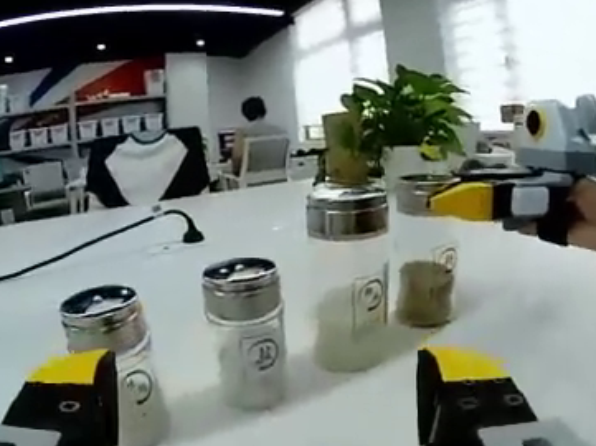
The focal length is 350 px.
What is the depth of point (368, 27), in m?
3.016
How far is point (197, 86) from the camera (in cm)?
513.8
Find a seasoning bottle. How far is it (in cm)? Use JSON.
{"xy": [243, 286], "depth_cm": 17.6}
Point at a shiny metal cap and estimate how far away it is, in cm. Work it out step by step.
Location: (342, 212)
Edge pixels: (307, 212), (387, 212)
Span in the image = 387 - 307 = 80 px
Actual span ~ 5.0 cm
Distance = focal length * actual span / span in the image = 350 * 5.0 / 80 = 21.9 cm
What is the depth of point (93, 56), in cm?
463.1
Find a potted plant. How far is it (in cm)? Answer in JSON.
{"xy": [408, 121], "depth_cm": 86.3}
